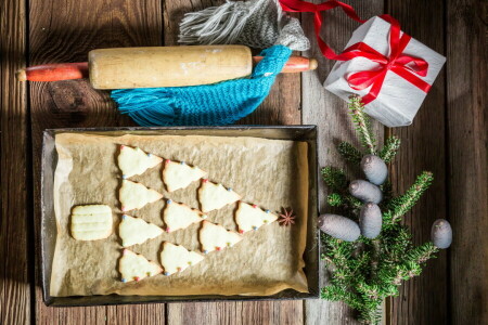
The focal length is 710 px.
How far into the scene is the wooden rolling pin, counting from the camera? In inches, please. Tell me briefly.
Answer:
Around 37.3 inches.
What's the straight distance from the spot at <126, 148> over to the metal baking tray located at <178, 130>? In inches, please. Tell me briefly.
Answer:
3.1 inches
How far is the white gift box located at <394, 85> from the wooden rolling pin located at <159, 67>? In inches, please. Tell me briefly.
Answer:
It comes to 12.9 inches.
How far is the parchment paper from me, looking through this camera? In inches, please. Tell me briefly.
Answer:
Depth: 40.0 inches.
